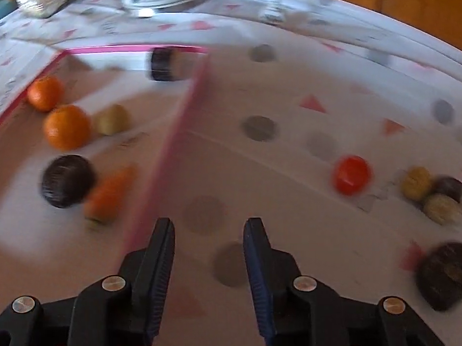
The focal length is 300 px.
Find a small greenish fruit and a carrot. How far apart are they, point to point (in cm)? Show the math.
Small greenish fruit: pixel (111, 119), depth ≈ 24.2 cm
Carrot: pixel (109, 192), depth ≈ 19.5 cm
Offset across the image ≈ 5.5 cm
Depth offset = 24.2 - 19.5 = 4.7 cm
Distance = sqrt(offset across the image^2 + depth offset^2) = sqrt(5.5^2 + 4.7^2) = 7.2 cm
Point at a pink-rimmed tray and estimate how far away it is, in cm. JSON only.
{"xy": [176, 125], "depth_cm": 22.0}
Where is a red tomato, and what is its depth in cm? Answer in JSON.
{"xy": [350, 174], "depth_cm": 19.8}
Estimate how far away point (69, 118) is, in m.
0.23
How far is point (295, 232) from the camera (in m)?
0.19
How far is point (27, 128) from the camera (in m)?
0.27
